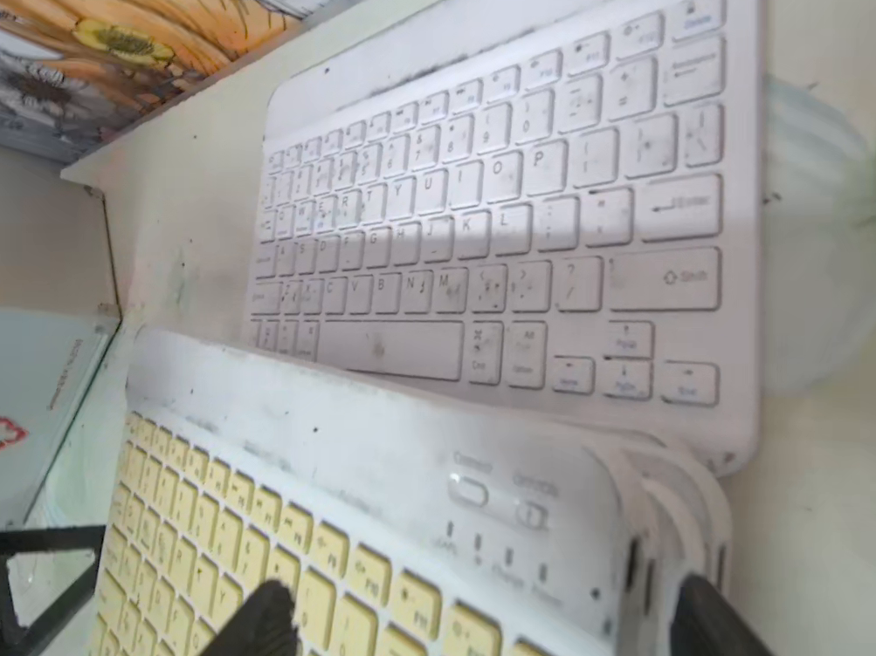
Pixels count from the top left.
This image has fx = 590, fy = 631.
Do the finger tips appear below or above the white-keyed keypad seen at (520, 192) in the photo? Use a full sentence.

In the photo, the finger tips are below the white-keyed keypad seen at (520, 192).

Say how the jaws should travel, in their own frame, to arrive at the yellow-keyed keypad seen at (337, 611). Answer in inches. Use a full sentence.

In the end effector's frame, the offset from the fingertips to the yellow-keyed keypad seen at (337, 611) is 1.5 inches left, 2.1 inches down and 1.4 inches forward.

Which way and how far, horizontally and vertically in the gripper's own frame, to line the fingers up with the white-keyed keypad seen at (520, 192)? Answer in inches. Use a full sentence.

To line the gripper up with the white-keyed keypad seen at (520, 192) in its own frame, it should move 0.4 inches right and 0.9 inches up.

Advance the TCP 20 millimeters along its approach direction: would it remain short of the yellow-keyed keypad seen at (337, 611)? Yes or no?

Yes.

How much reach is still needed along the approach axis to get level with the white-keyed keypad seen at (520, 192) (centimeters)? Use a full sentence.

Measured along the approach axis, the fingertips are short of the white-keyed keypad seen at (520, 192) by 12.2 centimeters.

